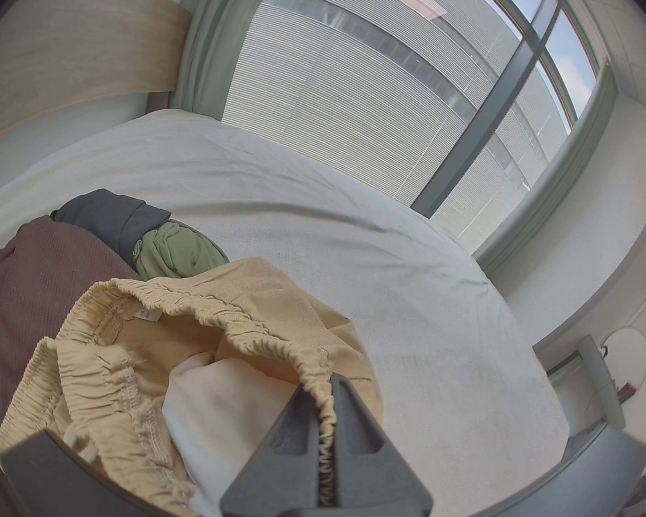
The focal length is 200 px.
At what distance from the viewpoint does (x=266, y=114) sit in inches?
35.65

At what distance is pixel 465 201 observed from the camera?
49.63 inches

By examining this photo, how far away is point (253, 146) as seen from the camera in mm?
694

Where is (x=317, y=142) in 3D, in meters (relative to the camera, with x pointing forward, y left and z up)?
(1.048, 0.031, 0.645)

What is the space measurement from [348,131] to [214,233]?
1.051m

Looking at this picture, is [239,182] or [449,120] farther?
[449,120]

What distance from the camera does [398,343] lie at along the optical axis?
297 mm

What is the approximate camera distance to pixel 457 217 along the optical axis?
133.9 centimetres

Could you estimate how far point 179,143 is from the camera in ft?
1.479

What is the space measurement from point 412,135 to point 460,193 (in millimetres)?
525

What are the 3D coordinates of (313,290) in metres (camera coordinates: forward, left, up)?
(0.297, 0.014, -0.047)

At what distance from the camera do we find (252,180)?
0.461 meters

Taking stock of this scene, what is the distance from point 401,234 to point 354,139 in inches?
27.69

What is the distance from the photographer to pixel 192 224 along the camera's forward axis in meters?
0.271

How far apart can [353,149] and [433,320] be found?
1045 millimetres

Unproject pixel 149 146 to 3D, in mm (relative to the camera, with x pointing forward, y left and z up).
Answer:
(377, 436, 292)

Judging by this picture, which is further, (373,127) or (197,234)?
(373,127)

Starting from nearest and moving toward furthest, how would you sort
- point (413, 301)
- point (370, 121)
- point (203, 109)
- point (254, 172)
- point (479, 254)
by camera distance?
point (413, 301)
point (254, 172)
point (203, 109)
point (370, 121)
point (479, 254)

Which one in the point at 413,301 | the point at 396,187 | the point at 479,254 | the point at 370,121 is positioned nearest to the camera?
the point at 413,301

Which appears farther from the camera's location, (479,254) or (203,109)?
(479,254)

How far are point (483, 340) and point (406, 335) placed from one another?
13.24 inches

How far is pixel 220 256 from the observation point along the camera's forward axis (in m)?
0.220

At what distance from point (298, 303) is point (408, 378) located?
0.748 ft
